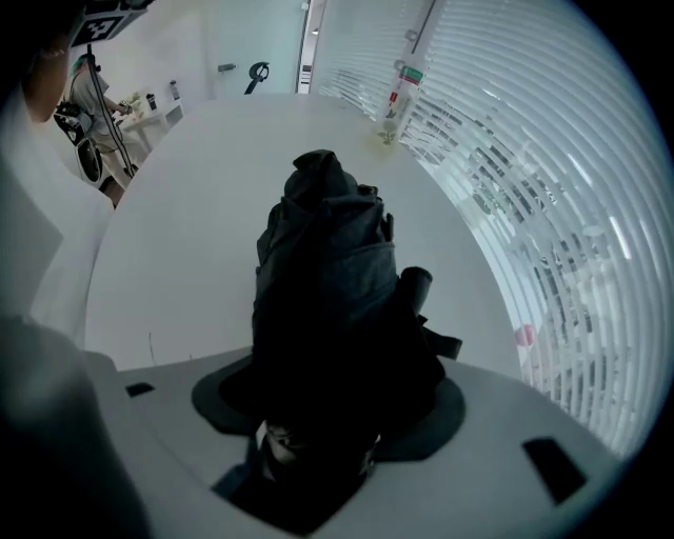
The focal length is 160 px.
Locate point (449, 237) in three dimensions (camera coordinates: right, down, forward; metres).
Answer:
(0.166, -0.044, 0.206)

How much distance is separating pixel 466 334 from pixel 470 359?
1.23 inches

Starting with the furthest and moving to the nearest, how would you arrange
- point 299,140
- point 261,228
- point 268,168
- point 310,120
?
point 310,120 → point 299,140 → point 268,168 → point 261,228

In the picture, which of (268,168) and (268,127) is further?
(268,127)

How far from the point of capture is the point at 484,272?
19.6 centimetres

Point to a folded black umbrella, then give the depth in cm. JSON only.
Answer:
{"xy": [326, 273], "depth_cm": 8.1}

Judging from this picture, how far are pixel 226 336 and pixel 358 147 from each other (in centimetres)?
34.6

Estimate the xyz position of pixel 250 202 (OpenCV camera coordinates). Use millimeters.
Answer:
(-99, -73, 160)

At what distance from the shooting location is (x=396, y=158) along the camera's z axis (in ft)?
0.90

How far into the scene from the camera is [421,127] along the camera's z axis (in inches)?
11.64

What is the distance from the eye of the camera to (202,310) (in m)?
0.11

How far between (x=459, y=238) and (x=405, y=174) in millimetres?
147

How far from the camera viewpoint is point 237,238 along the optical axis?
140 mm

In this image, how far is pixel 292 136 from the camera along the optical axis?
9.47 inches

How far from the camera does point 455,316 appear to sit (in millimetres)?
156

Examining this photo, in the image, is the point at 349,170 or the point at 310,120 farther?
the point at 310,120

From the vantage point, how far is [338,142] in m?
0.26

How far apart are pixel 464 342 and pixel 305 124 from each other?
1.544ft
